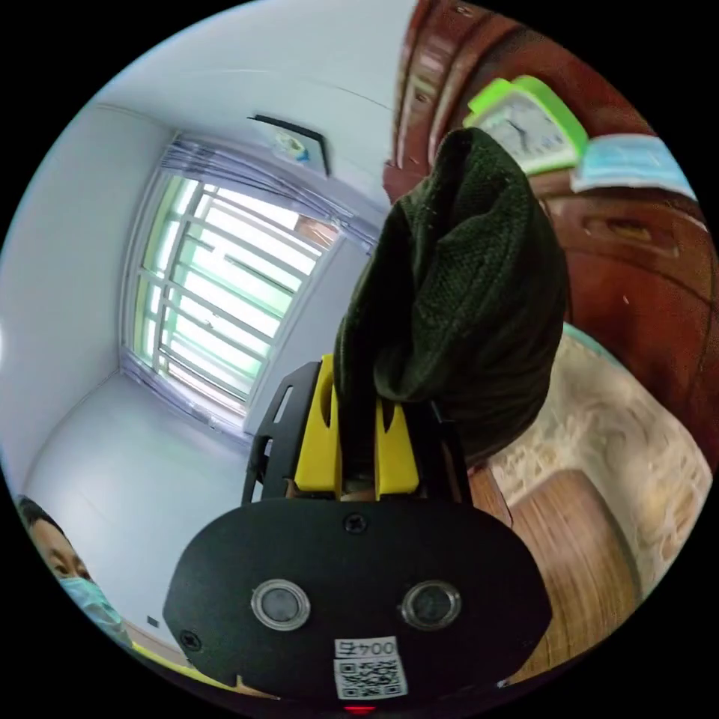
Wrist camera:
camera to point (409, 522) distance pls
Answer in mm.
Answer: 44
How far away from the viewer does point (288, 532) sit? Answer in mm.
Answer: 41
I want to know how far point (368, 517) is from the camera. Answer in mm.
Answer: 46
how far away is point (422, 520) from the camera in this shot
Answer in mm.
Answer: 44
